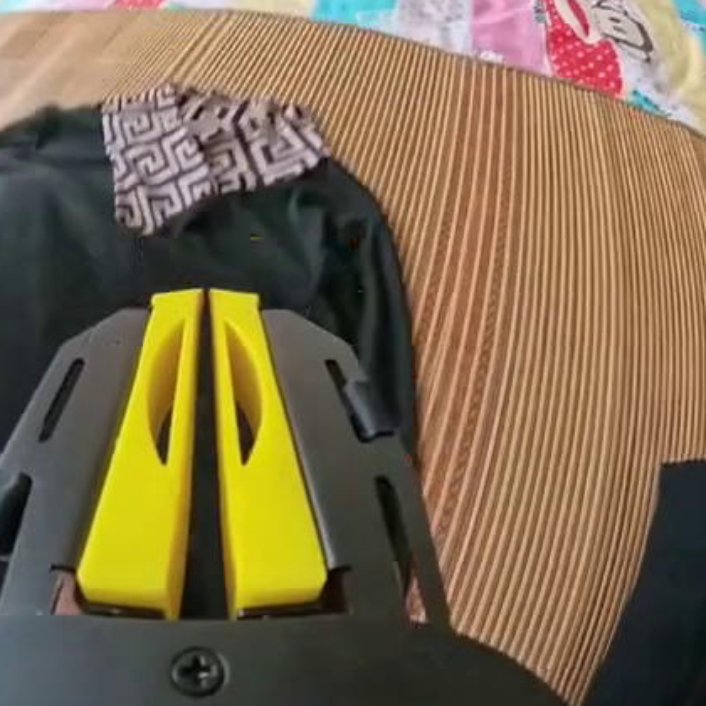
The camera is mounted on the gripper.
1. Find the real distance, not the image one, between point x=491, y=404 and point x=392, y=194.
Roughly 7.4 inches.
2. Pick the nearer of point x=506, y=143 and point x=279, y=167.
Point x=279, y=167.
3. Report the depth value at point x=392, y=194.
Roughly 15.5 inches.
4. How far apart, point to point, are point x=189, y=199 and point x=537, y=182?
Roughly 12.4 inches.
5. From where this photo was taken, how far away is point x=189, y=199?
Roughly 13.6 inches.
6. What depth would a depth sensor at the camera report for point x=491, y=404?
Roughly 13.0 inches.
